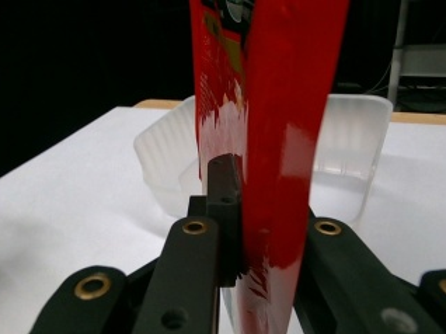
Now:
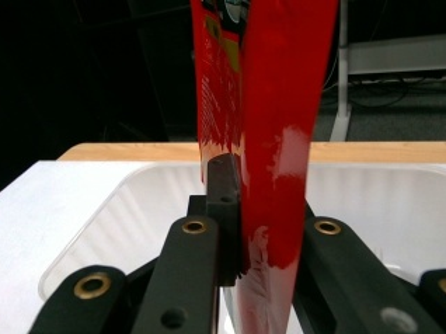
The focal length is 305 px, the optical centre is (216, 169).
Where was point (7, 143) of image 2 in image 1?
[84, 103]
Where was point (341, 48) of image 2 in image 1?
[396, 49]
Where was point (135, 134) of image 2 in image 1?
hidden
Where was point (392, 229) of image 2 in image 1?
[353, 146]
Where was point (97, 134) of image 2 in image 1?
hidden
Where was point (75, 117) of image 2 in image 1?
[139, 89]
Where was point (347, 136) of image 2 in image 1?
hidden
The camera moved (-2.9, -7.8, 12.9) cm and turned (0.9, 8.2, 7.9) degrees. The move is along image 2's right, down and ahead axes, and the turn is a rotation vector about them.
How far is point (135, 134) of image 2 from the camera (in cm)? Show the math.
In image 1: hidden, so can't triangulate
Estimated depth ≈ 152.6 cm
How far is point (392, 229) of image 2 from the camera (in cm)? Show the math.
In image 1: (353, 146)
Lens distortion: small
Corrected for the turn = (353, 146) rotated by (-0.9, -8.2, -7.9) degrees = (300, 137)
Parallax in x = 300 - 392 = -92 px
Pixels from centre = 300 - 216 = 84 px
Depth = (focal length * move right - pixels from centre * move ahead) / parallax = (305 * (-2.9) - 84 * 12.9) / (-92) = (-884.5 - 1083.6) / (-92) = -1968.1 / (-92) = 21.4 cm
